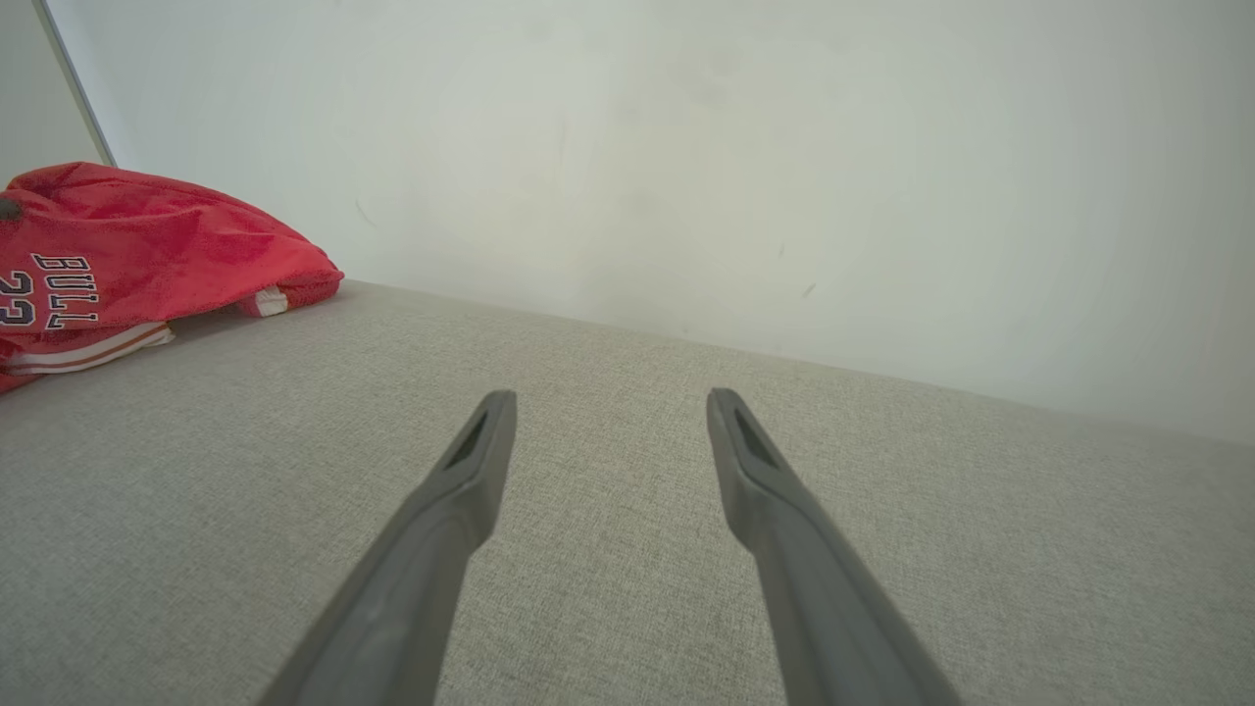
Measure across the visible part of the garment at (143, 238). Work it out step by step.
Actual span ≈ 12.3 cm
Edge pixels: (124, 170), (173, 339)
Span in pixels = √((173 - 124)² + (339 - 170)²) = 176 px
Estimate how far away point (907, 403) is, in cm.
28.0
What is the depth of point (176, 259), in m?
0.32
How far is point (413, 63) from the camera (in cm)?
48.3
